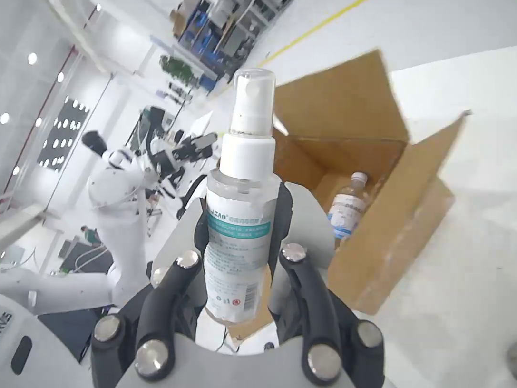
**If a robot told to pick up whichever of the spray bottle near (x=244, y=186) or the small bottle near (x=348, y=207) is on the right grabbed the wrong one, which did it grab?**
The spray bottle.

**A laser rangefinder at the camera fires one pulse that strikes both the round metal flanged bushing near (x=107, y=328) and the spray bottle near (x=244, y=186). Does the reflection off the round metal flanged bushing come back later?**
No.

**In which direction, left or right, would the small bottle near (x=348, y=207) travel across the frame if it were taken away from the middle?**
Right.

**Sorting items by how far they are from the camera, closest first, does the round metal flanged bushing come after the spray bottle near (x=244, y=186)?**
No.

**If I'm facing the camera, should I look to my right or left of the round metal flanged bushing to find the spray bottle near (x=244, y=186)?**
Left.

**Suppose the round metal flanged bushing gets bumped rightward in the photo. Does that move it toward the centre?**
Yes.

